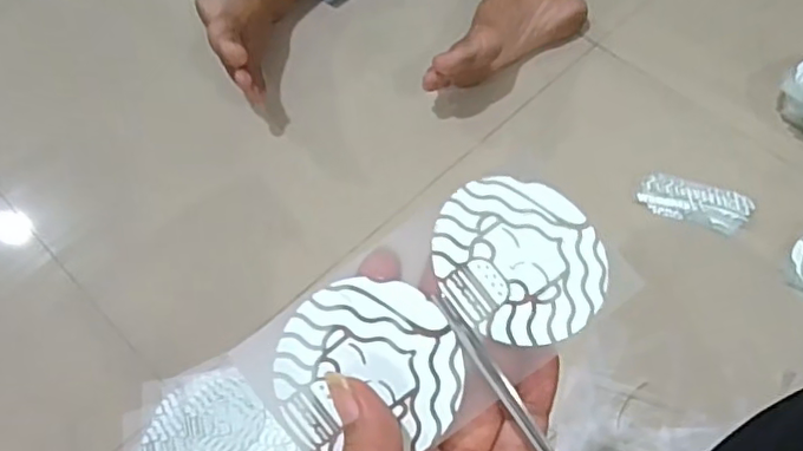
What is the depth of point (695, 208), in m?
0.71
